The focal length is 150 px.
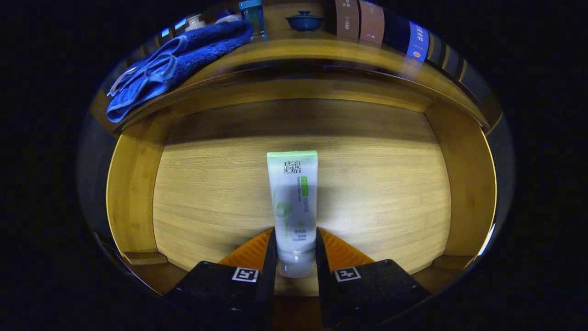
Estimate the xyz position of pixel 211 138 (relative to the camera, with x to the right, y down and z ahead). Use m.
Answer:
(-0.119, -0.053, 0.180)

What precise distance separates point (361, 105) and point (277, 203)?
0.599ft

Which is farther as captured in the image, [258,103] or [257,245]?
[258,103]

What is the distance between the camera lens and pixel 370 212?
142mm

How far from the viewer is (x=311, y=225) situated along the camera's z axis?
0.115m

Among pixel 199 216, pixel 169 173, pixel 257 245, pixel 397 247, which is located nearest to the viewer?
pixel 257 245

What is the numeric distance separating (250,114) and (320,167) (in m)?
0.125

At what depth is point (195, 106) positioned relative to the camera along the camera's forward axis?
7.02 inches

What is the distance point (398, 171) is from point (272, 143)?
0.157 meters

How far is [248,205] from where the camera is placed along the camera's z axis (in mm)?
153

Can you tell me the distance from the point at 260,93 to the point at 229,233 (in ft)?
0.665

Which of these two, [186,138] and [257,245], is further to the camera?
[186,138]

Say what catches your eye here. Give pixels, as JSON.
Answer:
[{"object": "wooden countertop", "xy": [321, 51]}, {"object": "drawer walls", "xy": [464, 184]}, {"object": "dark blue lidded bowl", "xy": [304, 20]}, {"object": "blue towel", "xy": [183, 59]}, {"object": "wooden drawer", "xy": [138, 184]}, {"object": "blue bottle", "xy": [253, 16]}]

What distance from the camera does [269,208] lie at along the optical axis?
151 millimetres

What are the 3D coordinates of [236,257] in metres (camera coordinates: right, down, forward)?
(-0.042, 0.068, 0.082)

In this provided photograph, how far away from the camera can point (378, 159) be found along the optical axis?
15.7 centimetres

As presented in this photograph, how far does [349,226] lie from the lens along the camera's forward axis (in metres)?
0.140

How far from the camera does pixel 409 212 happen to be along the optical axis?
13.7 centimetres
